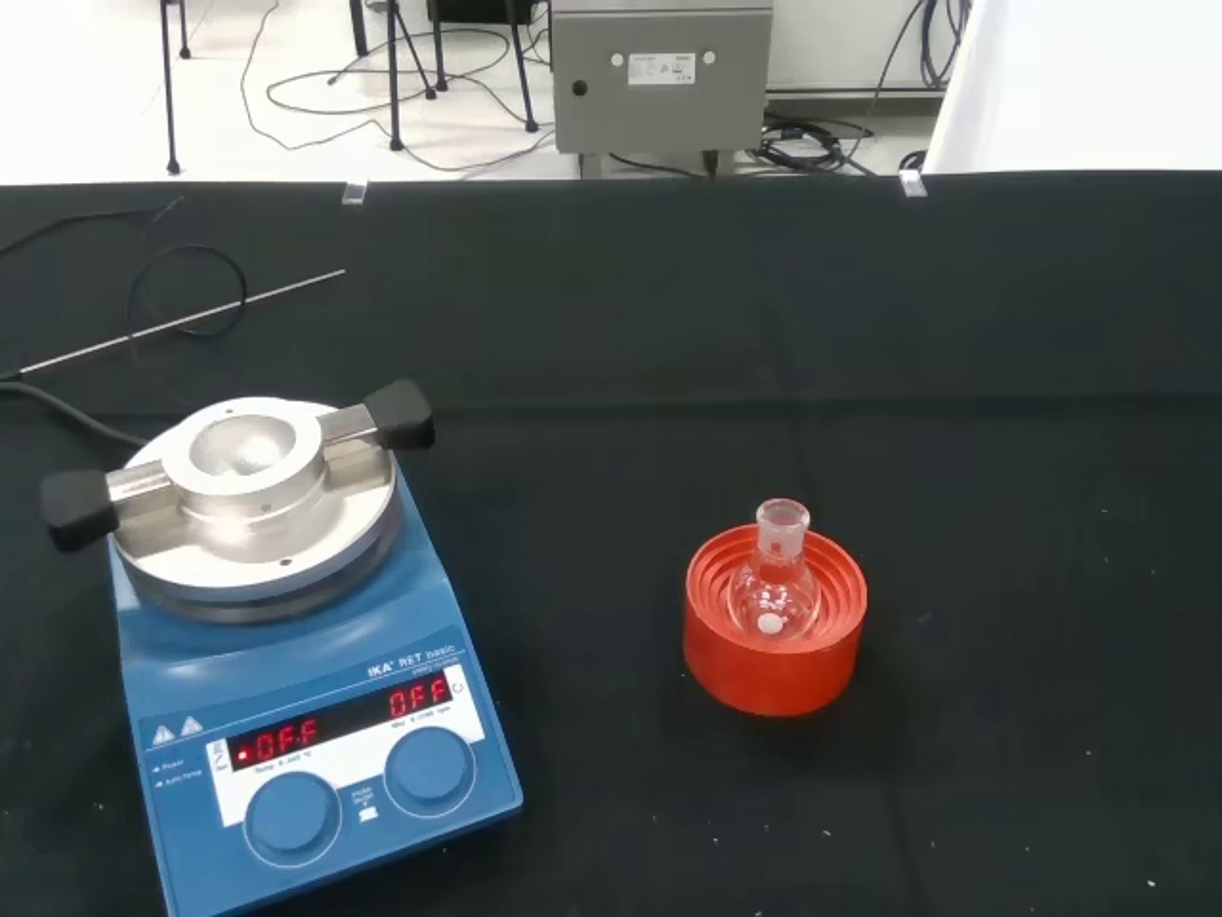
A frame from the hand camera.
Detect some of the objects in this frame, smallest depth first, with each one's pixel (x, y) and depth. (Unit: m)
1. blue hotplate stirrer: [308, 700]; 0.550 m
2. red plastic flask holder: [747, 673]; 0.594 m
3. clear glass flask: [772, 597]; 0.604 m
4. gray metal box: [631, 75]; 2.387 m

